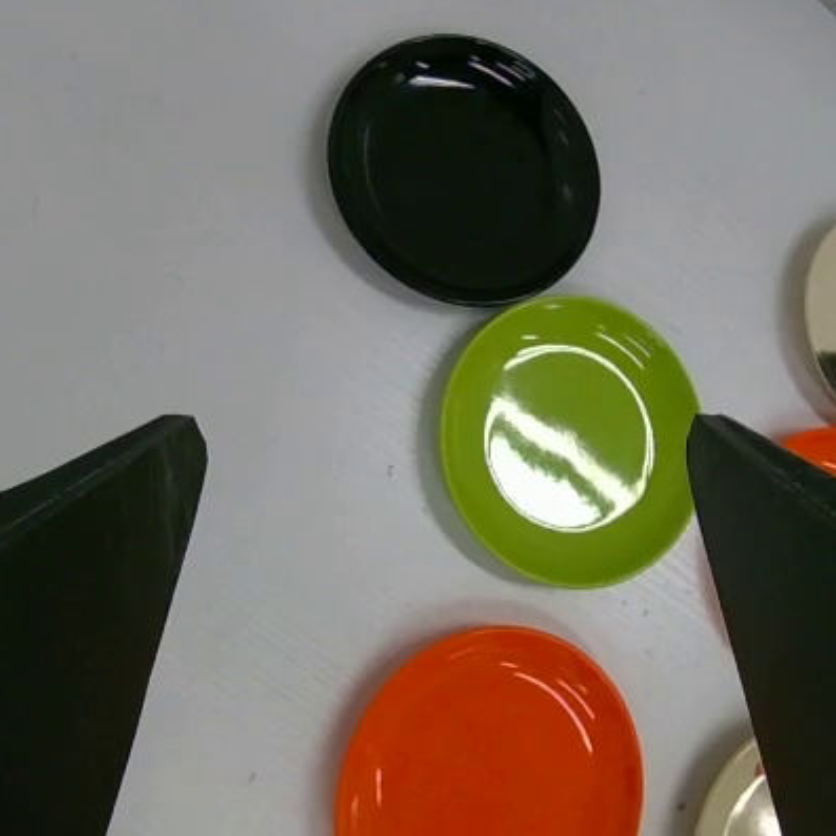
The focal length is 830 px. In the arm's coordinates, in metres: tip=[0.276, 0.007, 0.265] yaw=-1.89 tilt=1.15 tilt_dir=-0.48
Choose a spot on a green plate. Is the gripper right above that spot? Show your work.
Green plate: pixel (567, 403)
Going straight down, the gripper lands at: (278, 498)
Offset right in the image ≈ 0.147 m
Offset up in the image ≈ 0.051 m
Image right, in the arm's axes = (cos(yaw), sin(yaw)) = (cos(-1.89), sin(-1.89)) = (-0.314, -0.949)
Image up, in the arm's axes = (-sin(yaw), cos(yaw)) = (0.949, -0.314)
Move = offset right × image right + offset up × image up = 0.147 × (-0.314, -0.949) + 0.051 × (0.949, -0.314) = (0.002, -0.156) m
New position = tip + move = (0.276, 0.007) + (0.002, -0.156) = (0.278, -0.149) m
Length of the move = √(0.002² + (-0.156)²) = 0.156 m
Lined up (within 0.02 m)? 0.156 ≥ 0.02, so no
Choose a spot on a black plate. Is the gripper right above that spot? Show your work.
Black plate: pixel (460, 152)
Going straight down, the gripper lands at: (278, 498)
Offset right in the image ≈ 0.085 m
Offset up in the image ≈ 0.183 m
Image right, in the arm's axes = (cos(yaw), sin(yaw)) = (cos(-1.89), sin(-1.89)) = (-0.314, -0.949)
Image up, in the arm's axes = (-sin(yaw), cos(yaw)) = (0.949, -0.314)
Move = offset right × image right + offset up × image up = 0.085 × (-0.314, -0.949) + 0.183 × (0.949, -0.314) = (0.147, -0.138) m
New position = tip + move = (0.276, 0.007) + (0.147, -0.138) = (0.423, -0.131) m
Length of the move = √(0.147² + (-0.138)²) = 0.202 m
Lined up (within 0.02 m)? 0.202 ≥ 0.02, so no
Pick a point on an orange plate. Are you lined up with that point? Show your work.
Orange plate: pixel (502, 735)
Going straight down, the gripper lands at: (278, 498)
Offset right in the image ≈ 0.110 m
Offset up in the image ≈ -0.111 m
Image right, in the arm's axes = (cos(yaw), sin(yaw)) = (cos(-1.89), sin(-1.89)) = (-0.314, -0.949)
Image up, in the arm's axes = (-sin(yaw), cos(yaw)) = (0.949, -0.314)
Move = offset right × image right + offset up × image up = 0.110 × (-0.314, -0.949) + (-0.111) × (0.949, -0.314) = (-0.140, -0.070) m
New position = tip + move = (0.276, 0.007) + (-0.140, -0.070) = (0.136, -0.063) m
Length of the move = √((-0.140)² + (-0.070)²) = 0.157 m
Lined up (within 0.02 m)? 0.157 ≥ 0.02, so no
